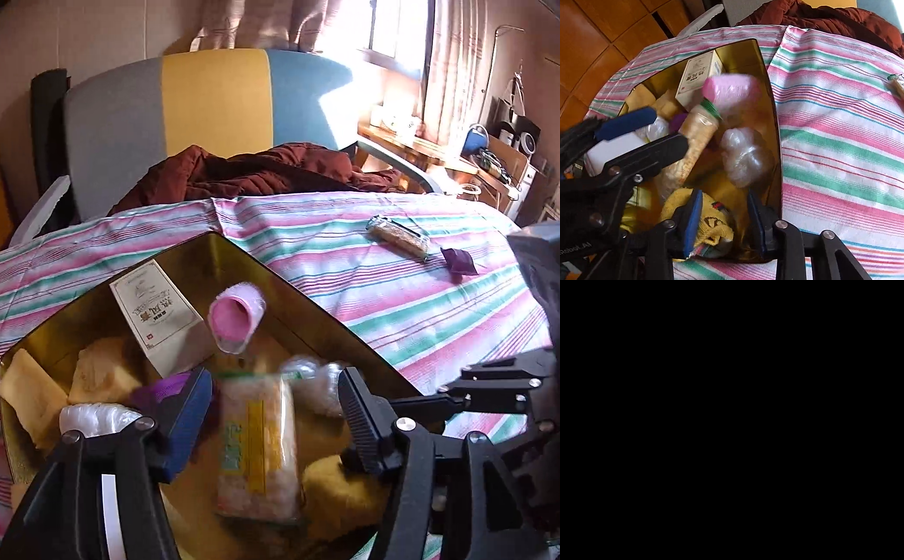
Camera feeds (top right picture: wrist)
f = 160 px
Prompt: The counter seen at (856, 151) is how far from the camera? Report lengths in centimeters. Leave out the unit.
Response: 14.2

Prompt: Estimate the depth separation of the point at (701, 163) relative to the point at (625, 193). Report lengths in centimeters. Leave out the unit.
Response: 12.5

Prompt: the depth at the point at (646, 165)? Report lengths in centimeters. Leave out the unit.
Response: 7.4

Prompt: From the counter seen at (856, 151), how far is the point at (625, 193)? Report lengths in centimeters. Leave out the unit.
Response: 20.8

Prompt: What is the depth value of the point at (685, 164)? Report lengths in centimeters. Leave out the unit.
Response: 14.3

